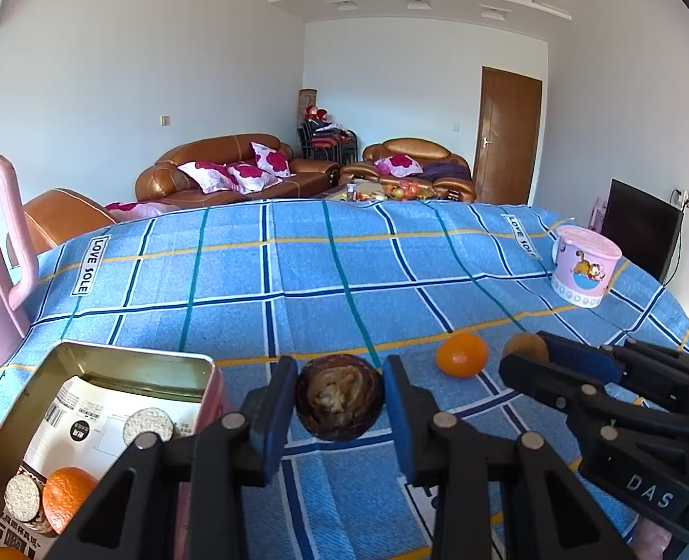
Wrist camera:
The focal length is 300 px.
Estimate the distance from the camera to the spot at <520, 64>.
108.0 in.
What's the distance from my viewpoint to the spot at <378, 247>?
14.0 in.
Estimate the distance from the camera to the spot at <563, 475>.
1.8 in.
Compared with the spot at <288, 178>, is the spot at <181, 142> farther from the camera?
No.
Determine the additional camera distance of the spot at <595, 295> over the spot at <257, 373>.
3.4 in.
